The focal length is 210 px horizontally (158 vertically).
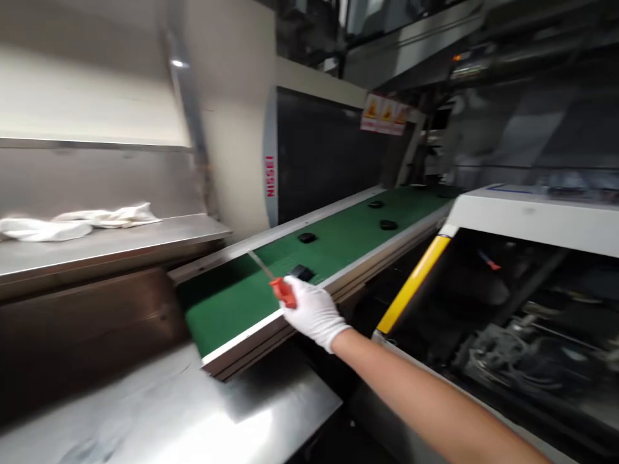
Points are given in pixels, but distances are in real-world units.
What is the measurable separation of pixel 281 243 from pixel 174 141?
1.514 ft

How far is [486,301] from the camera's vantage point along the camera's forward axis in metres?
0.850

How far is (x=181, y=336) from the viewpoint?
2.013 ft

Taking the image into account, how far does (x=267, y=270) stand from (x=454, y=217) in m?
0.506

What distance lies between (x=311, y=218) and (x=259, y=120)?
47.3cm

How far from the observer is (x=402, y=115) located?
1144 mm

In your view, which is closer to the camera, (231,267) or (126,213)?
(126,213)

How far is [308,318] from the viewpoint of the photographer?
32.7cm

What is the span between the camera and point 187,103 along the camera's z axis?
542mm

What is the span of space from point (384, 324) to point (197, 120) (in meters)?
0.899

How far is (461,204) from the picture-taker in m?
0.524

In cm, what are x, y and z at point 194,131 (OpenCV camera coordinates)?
(-32.3, -37.2, 56.5)

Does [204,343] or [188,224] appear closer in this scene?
[204,343]

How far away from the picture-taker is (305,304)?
0.338 meters

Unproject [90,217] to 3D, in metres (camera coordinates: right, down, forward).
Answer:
(-0.500, -0.044, 0.449)

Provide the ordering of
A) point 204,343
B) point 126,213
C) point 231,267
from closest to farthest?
point 204,343, point 126,213, point 231,267

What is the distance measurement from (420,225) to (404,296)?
0.951 ft

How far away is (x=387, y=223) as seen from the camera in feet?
2.294

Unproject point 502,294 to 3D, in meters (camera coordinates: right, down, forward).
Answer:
(0.761, 0.331, 0.836)

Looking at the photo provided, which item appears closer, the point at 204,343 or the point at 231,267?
the point at 204,343

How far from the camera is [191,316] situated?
1.579 ft

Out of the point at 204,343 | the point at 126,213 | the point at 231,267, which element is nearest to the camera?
the point at 204,343

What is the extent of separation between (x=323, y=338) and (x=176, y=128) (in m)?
0.664
